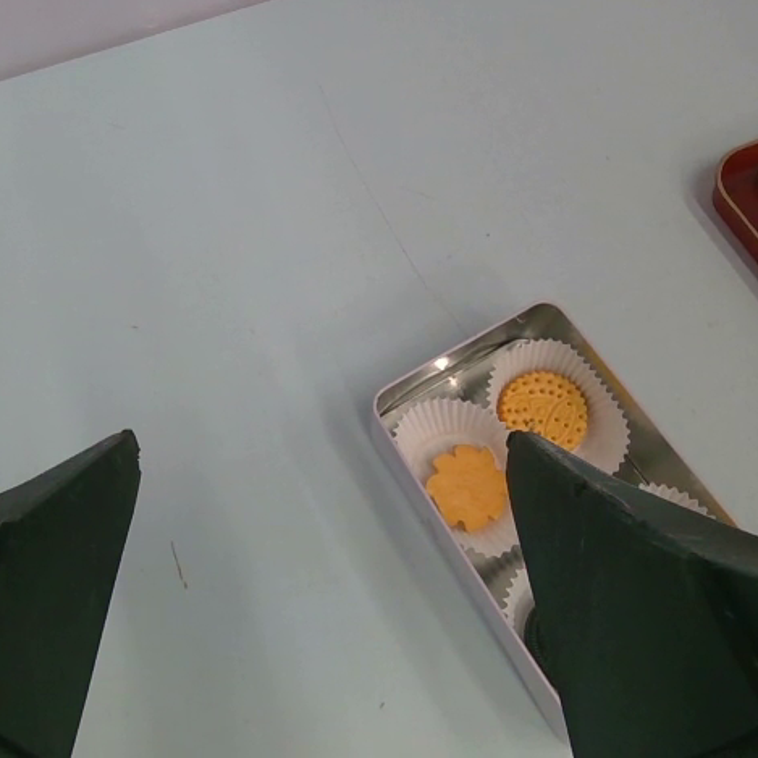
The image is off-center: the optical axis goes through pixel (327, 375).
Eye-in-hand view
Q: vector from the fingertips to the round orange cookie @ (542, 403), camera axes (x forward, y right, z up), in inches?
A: (7.4, 4.6, 0.1)
